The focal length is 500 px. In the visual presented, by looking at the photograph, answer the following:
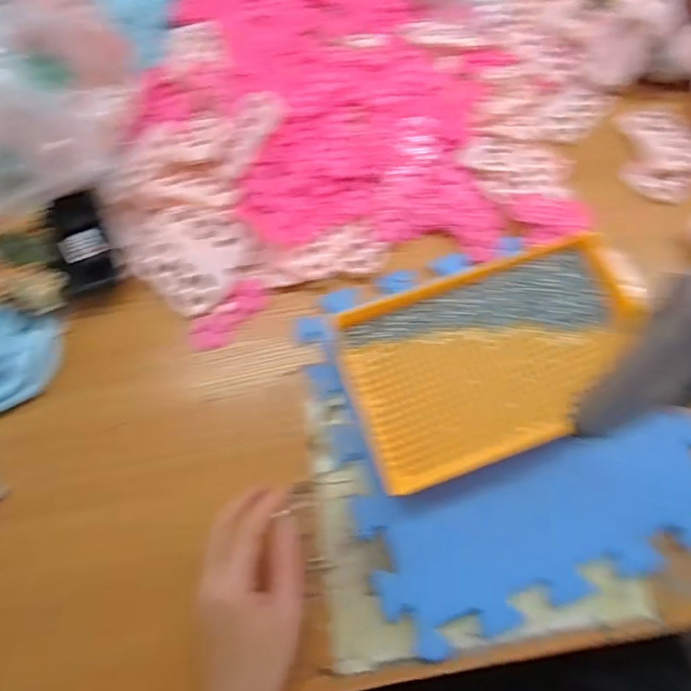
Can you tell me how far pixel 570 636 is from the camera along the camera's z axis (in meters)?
0.366

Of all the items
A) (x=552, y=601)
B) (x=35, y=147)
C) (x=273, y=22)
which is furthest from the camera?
(x=273, y=22)

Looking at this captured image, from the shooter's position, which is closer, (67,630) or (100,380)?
(67,630)

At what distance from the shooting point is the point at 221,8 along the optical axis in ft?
1.758

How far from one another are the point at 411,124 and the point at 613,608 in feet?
1.463

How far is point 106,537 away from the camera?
0.404 metres

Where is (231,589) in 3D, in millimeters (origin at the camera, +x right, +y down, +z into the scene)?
(-73, 155, 337)

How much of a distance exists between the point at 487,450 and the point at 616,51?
1.513 feet

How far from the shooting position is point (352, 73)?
50.3cm

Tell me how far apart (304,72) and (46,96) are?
241 millimetres

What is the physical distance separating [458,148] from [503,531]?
1.163 ft

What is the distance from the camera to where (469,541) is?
388mm

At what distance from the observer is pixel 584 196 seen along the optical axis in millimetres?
500

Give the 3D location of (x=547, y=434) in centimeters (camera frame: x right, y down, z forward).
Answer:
(15.6, 6.7, 38.8)

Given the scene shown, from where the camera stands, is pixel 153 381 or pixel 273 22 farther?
pixel 273 22

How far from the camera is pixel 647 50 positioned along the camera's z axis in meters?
0.508

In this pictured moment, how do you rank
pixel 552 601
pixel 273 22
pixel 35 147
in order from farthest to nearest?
pixel 273 22
pixel 35 147
pixel 552 601

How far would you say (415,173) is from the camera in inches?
18.77

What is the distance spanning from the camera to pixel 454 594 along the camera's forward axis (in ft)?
1.233

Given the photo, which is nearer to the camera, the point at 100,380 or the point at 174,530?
the point at 174,530

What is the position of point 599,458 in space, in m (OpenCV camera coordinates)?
(0.200, 0.087, 0.397)

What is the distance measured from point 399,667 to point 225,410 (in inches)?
9.14

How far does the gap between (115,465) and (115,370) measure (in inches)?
3.24
